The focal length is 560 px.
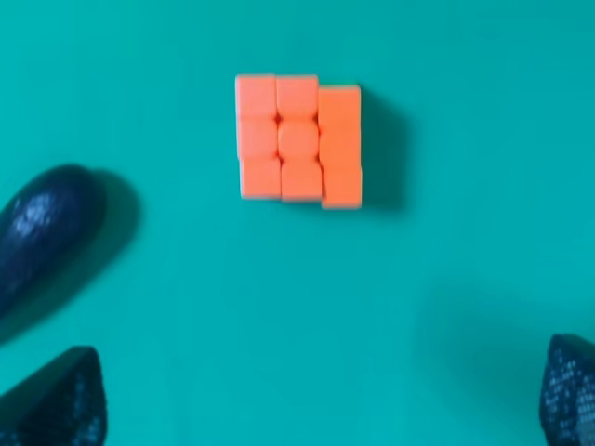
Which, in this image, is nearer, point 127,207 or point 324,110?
point 324,110

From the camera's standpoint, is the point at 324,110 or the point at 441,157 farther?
the point at 441,157

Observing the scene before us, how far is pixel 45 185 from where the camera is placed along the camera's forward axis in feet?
0.96

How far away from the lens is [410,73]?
0.31 meters

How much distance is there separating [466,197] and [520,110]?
5.6 cm

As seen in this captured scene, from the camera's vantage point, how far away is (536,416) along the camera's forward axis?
13.96 inches

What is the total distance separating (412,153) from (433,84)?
3.9 cm

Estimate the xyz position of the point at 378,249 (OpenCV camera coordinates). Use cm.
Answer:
(4.7, 1.5, 33.3)

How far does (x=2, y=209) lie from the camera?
332 millimetres

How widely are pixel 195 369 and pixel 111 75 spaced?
0.589 feet

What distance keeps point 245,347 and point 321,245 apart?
3.11 inches

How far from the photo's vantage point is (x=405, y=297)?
1.113ft

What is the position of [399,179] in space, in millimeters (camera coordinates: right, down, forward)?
(57, -25, 325)

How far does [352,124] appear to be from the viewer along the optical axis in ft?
0.86

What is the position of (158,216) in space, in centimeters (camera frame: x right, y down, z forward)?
(-8.2, -0.4, 33.1)

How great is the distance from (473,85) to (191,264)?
0.19m

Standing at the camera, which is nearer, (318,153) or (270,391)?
(318,153)

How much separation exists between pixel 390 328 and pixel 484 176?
10.5cm

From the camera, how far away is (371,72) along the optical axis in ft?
1.03

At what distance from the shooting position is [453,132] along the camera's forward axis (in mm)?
319

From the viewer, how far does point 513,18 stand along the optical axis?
1.004ft
